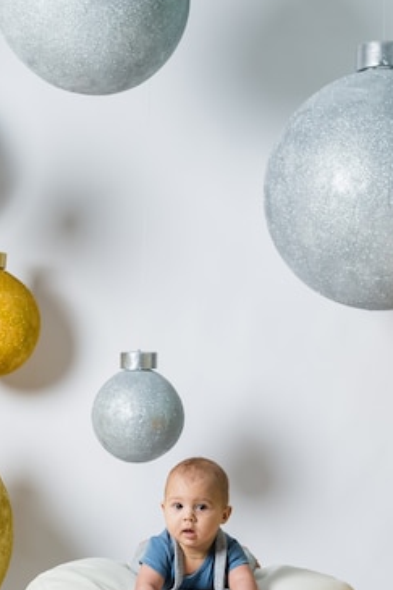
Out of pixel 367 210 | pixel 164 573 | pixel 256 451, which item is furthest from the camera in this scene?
pixel 256 451

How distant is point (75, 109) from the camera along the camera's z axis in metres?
3.11

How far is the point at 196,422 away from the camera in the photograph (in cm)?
300

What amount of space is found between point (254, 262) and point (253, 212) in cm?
14

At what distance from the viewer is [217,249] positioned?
10.00 feet

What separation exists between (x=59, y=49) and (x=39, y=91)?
114 cm

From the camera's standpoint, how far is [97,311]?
3066 mm

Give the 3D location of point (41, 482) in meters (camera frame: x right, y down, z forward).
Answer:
(-0.42, 0.51, 3.04)

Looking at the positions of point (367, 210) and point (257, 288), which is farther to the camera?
point (257, 288)

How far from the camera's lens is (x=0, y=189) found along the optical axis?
10.2 ft

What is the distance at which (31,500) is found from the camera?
3040 millimetres

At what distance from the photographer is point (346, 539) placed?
2971 millimetres

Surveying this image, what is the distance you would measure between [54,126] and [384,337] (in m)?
1.06

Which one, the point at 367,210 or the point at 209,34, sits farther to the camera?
the point at 209,34

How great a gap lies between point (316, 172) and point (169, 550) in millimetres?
906

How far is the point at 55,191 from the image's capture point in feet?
10.1

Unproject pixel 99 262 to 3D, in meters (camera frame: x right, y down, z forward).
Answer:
(-0.27, -0.09, 3.08)

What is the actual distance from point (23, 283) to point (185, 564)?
951mm

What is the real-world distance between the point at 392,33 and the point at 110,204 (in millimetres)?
886

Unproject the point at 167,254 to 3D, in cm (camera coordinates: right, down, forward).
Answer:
(-8, -11, 306)

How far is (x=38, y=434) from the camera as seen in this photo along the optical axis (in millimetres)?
3049

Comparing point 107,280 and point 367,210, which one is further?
point 107,280

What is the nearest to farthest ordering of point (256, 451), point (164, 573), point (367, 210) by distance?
1. point (367, 210)
2. point (164, 573)
3. point (256, 451)
